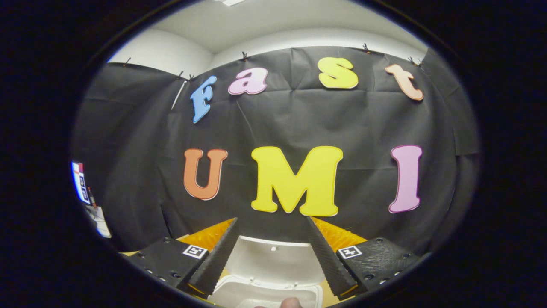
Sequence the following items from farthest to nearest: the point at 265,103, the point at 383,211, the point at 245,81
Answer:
the point at 245,81 → the point at 265,103 → the point at 383,211

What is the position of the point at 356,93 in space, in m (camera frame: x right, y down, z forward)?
(0.340, -0.313, 0.437)

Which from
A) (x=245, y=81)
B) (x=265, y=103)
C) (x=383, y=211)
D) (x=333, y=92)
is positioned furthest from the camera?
(x=245, y=81)

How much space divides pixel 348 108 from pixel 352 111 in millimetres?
20

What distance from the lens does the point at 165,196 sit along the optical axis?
0.681m

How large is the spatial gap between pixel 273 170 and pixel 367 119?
0.437 metres

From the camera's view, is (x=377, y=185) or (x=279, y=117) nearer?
(x=377, y=185)

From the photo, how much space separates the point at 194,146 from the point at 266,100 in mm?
473

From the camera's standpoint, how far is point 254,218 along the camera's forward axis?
0.516m

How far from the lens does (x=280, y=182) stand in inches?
19.64

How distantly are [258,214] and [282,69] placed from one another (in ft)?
2.568

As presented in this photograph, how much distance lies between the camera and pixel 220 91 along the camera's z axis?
66.4 cm

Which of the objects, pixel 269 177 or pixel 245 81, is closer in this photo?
pixel 269 177

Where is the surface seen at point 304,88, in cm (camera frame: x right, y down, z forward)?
(12.4, -34.9, 51.1)

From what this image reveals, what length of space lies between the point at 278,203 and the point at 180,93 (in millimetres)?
1183

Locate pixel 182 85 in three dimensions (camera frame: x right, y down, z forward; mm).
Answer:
(-812, -729, 806)

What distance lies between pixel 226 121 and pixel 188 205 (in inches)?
22.62

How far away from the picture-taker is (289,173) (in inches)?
19.36

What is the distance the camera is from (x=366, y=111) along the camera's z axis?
0.425 metres

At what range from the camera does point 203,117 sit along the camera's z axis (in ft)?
2.200

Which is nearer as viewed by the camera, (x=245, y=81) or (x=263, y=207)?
(x=263, y=207)

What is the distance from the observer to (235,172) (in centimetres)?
56.3

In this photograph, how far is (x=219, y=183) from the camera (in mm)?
581
